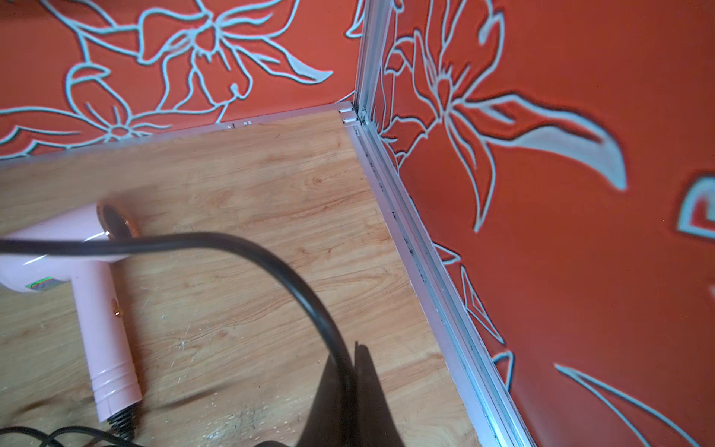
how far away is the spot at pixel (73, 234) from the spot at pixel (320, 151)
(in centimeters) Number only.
35
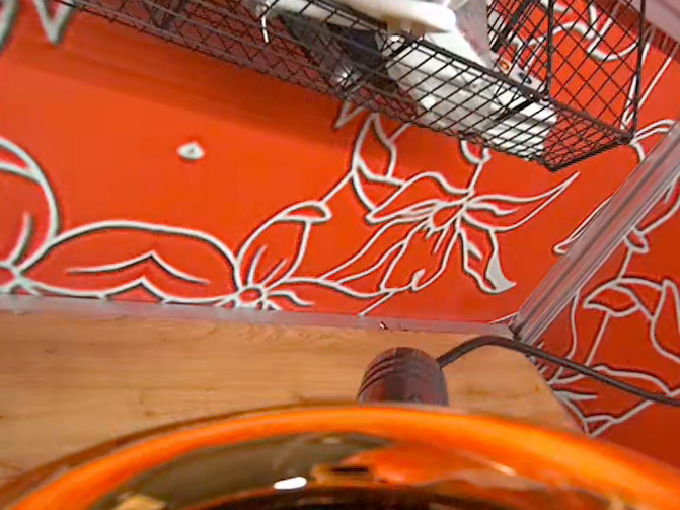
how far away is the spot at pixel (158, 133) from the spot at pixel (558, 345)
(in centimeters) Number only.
65
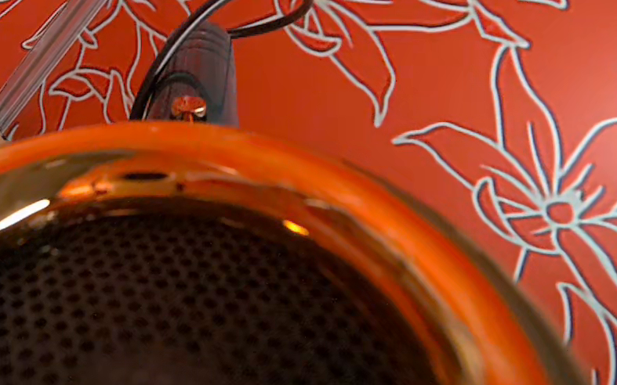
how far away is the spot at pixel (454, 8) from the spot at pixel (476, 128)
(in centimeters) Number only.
15
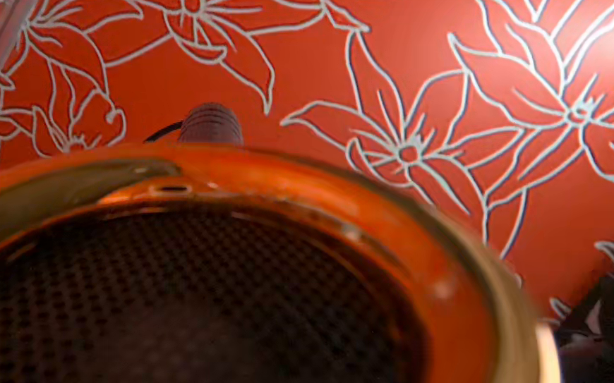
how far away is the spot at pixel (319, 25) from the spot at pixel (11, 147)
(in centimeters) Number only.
54
